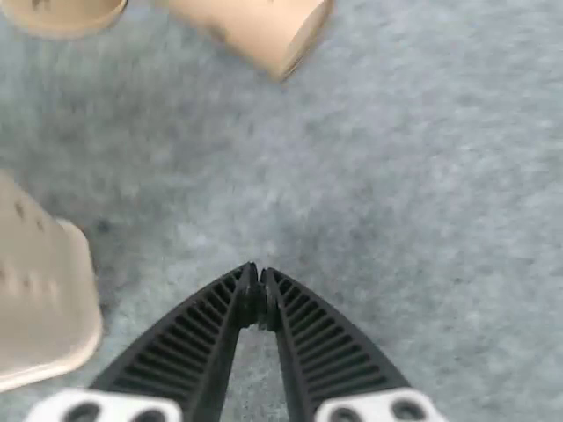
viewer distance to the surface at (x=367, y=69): 262 millimetres
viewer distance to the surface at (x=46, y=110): 228 millimetres
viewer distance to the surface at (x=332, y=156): 237 millimetres
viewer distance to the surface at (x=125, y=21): 254 millimetres
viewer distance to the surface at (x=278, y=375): 194 millimetres
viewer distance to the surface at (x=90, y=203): 213 millimetres
